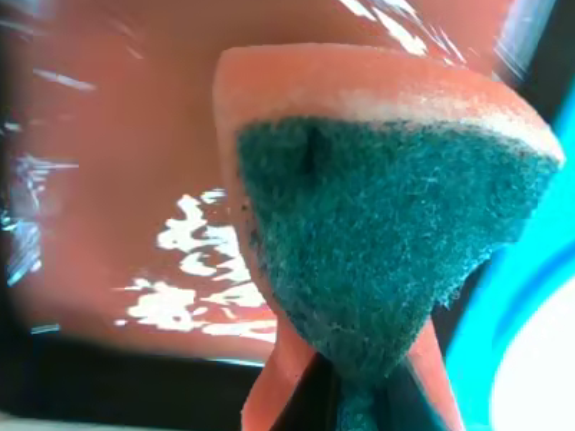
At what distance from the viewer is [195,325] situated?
0.731 feet

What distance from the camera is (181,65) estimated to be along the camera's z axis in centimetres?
16.6

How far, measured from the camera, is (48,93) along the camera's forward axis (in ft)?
0.566

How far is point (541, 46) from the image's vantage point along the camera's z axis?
15.7 cm

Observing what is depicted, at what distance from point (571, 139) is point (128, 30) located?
0.171m

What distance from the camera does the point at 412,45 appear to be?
16.0 cm

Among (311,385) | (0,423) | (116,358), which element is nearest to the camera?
(311,385)

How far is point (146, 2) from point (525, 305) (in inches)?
8.13

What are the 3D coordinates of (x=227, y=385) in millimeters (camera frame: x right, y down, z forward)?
(-27, 80, 227)

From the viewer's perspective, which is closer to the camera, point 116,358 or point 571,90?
point 571,90

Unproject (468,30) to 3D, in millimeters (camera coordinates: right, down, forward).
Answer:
(64, -66, 156)

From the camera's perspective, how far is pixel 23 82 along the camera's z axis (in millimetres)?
171

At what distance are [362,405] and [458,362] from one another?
0.177 metres

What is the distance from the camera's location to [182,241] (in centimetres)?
20.1

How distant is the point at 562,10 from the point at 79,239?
20.4cm

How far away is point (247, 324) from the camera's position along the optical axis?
22.2cm
